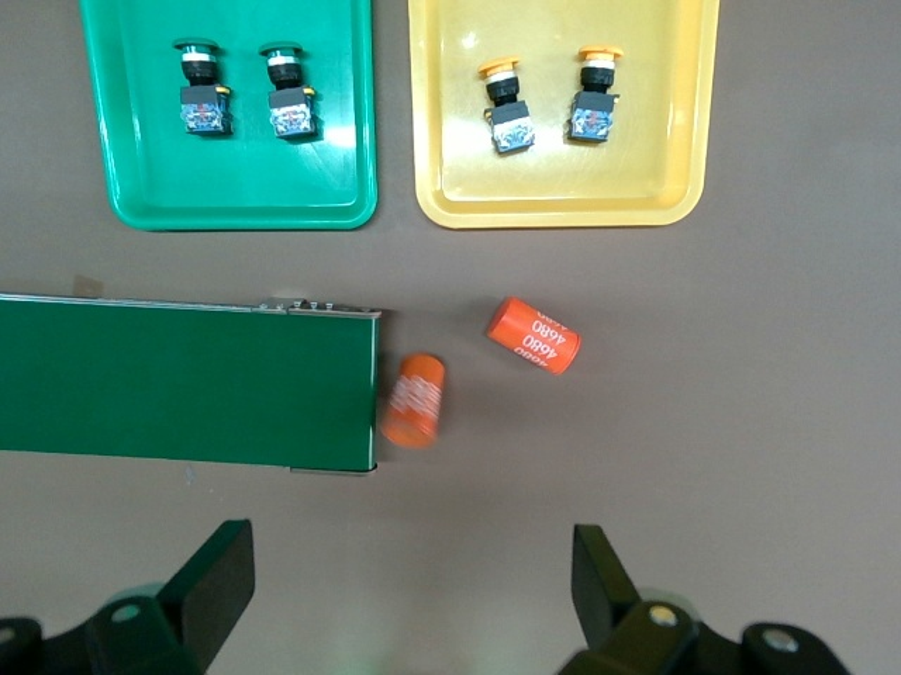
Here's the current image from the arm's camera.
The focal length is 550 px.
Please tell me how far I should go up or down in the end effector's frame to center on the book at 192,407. I can't find the book in this picture.
